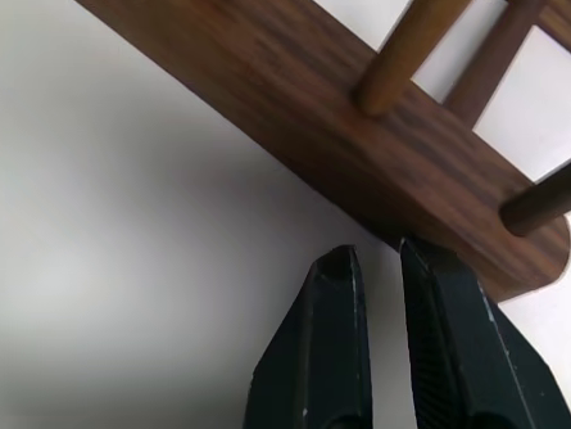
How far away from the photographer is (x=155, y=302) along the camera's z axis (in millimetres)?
94

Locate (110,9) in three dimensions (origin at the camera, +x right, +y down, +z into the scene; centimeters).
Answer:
(-3.4, -4.1, 10.4)

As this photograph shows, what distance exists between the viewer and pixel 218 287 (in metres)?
0.097

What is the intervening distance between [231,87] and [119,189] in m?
0.029

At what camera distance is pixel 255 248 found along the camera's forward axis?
0.102m

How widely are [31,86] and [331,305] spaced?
7.4 cm

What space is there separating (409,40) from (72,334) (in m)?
0.073

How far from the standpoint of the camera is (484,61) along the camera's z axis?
124mm

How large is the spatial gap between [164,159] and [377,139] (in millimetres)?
43

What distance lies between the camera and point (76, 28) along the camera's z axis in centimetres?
10.9

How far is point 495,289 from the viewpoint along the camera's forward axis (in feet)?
0.323

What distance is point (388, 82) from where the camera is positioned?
84 mm

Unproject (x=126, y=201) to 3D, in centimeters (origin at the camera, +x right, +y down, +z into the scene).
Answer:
(-3.0, -0.2, 9.9)

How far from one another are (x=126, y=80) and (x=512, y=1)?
0.365 feet

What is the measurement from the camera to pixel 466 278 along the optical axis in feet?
0.242

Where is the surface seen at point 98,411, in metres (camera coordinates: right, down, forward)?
(-0.031, 0.033, 0.085)

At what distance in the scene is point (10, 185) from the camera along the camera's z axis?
9.5 cm

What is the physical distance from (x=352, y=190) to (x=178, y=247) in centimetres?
3.5
